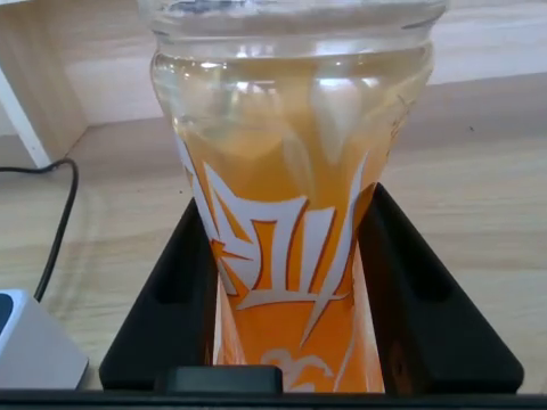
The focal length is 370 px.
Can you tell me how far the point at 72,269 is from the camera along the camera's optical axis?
0.863ft

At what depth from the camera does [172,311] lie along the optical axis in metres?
0.077

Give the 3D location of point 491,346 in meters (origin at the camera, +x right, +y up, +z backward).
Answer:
(0.040, -0.026, -0.070)

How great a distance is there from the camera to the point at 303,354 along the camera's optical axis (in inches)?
4.33

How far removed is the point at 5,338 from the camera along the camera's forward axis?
0.464 ft

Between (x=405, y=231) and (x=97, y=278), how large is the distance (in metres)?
0.225

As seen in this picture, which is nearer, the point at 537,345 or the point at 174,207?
the point at 537,345

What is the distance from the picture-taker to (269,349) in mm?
108

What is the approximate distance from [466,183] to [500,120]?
0.115m

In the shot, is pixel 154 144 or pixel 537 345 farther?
pixel 154 144

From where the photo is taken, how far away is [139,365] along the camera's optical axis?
0.216 feet

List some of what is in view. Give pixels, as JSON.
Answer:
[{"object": "bottle", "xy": [286, 228]}]

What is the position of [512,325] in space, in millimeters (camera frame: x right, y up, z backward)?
(126, -63, -200)

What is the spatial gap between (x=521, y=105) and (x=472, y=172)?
13.6 centimetres

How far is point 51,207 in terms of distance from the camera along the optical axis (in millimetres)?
327

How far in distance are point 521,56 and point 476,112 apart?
3.96 inches

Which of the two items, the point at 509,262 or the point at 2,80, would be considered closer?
the point at 509,262

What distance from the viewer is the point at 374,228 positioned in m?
0.102
